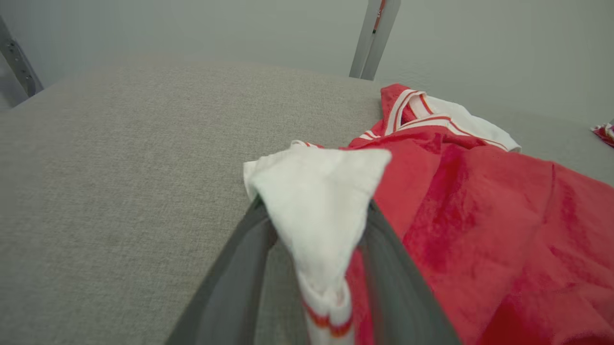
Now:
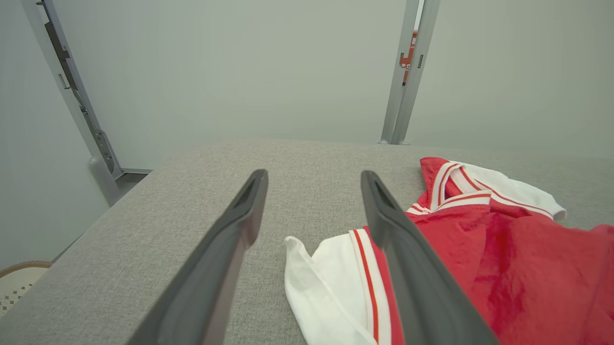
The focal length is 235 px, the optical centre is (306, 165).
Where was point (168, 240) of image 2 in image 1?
[56, 150]
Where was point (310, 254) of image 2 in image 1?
[236, 172]
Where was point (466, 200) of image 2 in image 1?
[423, 123]
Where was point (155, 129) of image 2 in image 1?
[83, 43]
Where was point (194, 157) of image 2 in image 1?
[113, 65]
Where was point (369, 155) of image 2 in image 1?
[327, 82]
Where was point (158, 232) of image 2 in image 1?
[45, 140]
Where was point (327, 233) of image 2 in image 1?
[262, 152]
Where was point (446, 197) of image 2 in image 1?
[402, 123]
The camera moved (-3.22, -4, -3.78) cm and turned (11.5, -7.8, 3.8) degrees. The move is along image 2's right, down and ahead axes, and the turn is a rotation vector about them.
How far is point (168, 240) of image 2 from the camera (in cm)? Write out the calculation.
Match in image 1: (56, 150)
Lens distortion: too large to triangulate
Depth by eye ≈ 24.4 cm
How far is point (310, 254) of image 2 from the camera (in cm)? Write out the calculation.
Match in image 1: (236, 172)
Lens distortion: small
Corrected for the turn = (236, 172) rotated by (-11.5, 7.8, -3.8) degrees = (270, 223)
Parallax in x = 270 − 310 = -40 px
Pixels from centre = 270 − 306 = -36 px
Depth = (focal length × move right − pixels from centre × move ahead) / parallax = (235 × (-3.22) − (-36) × (-3.78)) / (-40) = (-756.7 − 136.08) / (-40) = -892.78 / (-40) = 22.3 cm
